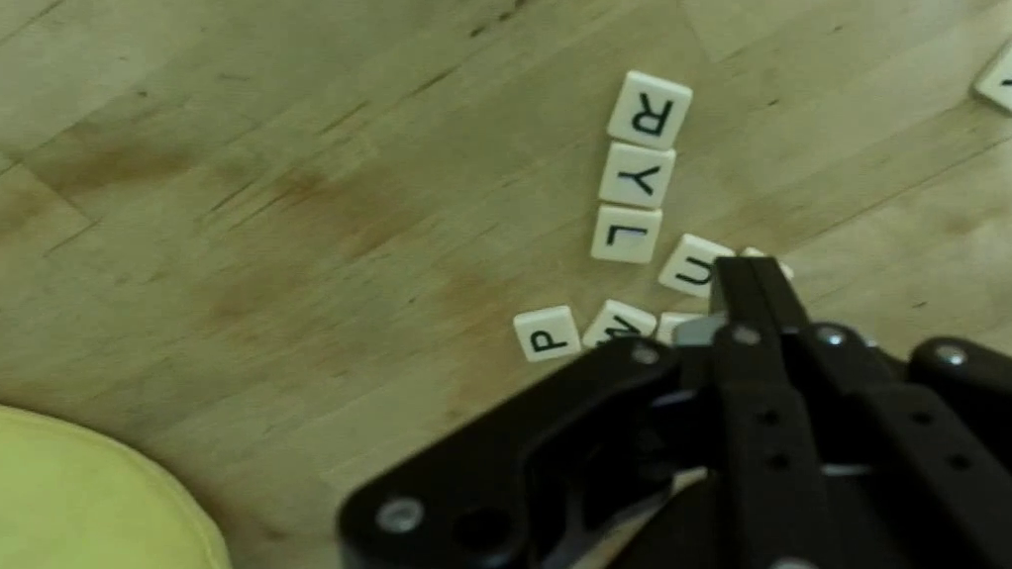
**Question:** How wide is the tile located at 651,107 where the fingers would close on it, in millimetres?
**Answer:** approx. 19 mm

